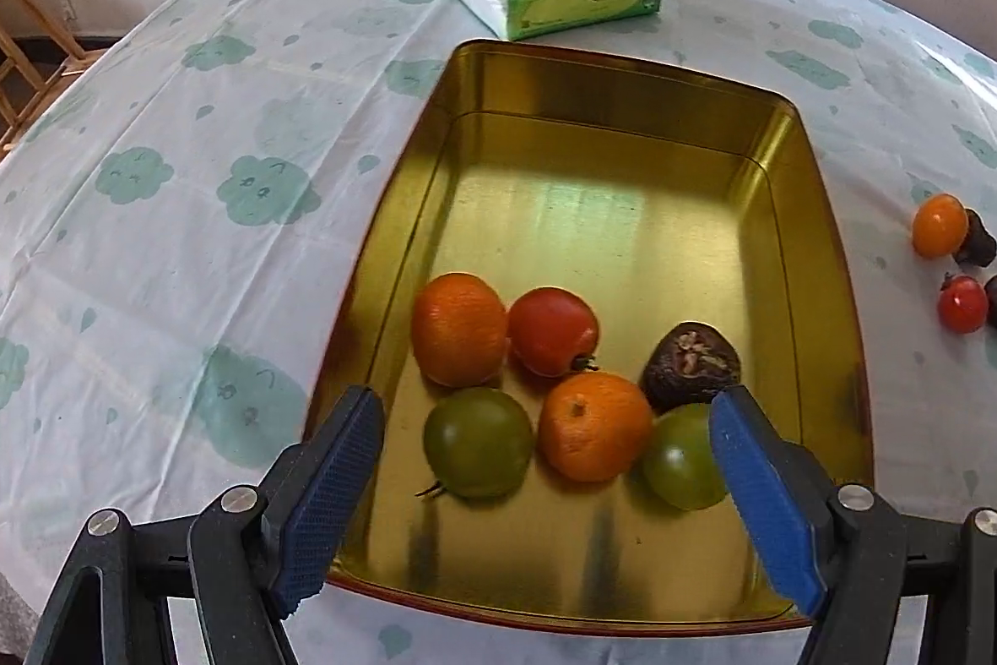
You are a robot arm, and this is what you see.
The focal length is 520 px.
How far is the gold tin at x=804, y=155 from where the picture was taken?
22.0 cm
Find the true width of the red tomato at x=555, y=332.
3.2 cm
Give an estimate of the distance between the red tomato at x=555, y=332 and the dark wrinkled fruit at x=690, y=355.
5.1 cm
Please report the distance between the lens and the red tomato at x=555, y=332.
18.0 cm
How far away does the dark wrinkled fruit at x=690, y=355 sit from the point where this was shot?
18.3 cm
